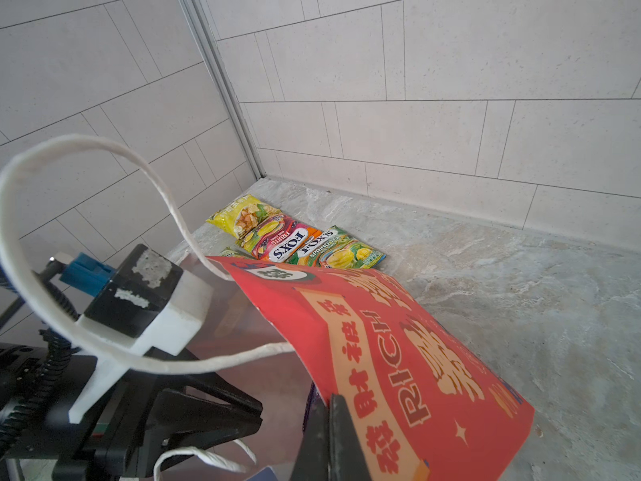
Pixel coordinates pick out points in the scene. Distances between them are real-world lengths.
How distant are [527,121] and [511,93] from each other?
47mm

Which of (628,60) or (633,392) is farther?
(628,60)

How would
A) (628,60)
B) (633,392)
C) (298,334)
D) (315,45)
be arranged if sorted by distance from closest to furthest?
(298,334) → (633,392) → (628,60) → (315,45)

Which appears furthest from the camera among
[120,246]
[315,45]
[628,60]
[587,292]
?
[120,246]

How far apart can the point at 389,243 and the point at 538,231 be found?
26.9 cm

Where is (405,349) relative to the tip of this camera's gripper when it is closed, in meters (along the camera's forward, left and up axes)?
(0.060, -0.045, -0.004)

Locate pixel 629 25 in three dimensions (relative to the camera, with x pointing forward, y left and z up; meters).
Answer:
(0.303, -0.349, 0.225)

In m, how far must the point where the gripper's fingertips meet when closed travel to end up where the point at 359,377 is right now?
0.023

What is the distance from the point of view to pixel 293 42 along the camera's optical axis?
577 mm

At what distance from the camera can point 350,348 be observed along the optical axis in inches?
4.80

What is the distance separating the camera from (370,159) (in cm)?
62.5

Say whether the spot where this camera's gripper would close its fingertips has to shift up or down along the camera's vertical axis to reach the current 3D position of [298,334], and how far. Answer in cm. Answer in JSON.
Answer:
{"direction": "up", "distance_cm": 1.8}

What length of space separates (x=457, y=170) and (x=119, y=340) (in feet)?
1.805

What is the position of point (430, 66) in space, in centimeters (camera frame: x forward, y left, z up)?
(44.6, -18.0, 26.2)

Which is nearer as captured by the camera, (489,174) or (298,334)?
(298,334)

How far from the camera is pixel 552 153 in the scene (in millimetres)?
408

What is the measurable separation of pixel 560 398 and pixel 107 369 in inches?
16.99

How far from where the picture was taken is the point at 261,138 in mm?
833

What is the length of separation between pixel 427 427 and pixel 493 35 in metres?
0.471

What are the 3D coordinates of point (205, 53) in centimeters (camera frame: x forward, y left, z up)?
(72.4, 29.1, 44.1)

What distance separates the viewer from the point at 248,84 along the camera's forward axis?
2.397 ft

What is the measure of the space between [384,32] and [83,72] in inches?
23.29

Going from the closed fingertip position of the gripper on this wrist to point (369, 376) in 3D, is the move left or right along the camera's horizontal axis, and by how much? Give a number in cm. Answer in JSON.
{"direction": "right", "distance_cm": 1.8}

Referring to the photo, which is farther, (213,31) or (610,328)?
(213,31)

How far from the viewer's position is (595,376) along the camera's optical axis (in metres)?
0.295

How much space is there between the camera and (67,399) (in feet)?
0.529

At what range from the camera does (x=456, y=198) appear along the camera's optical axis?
0.545 metres
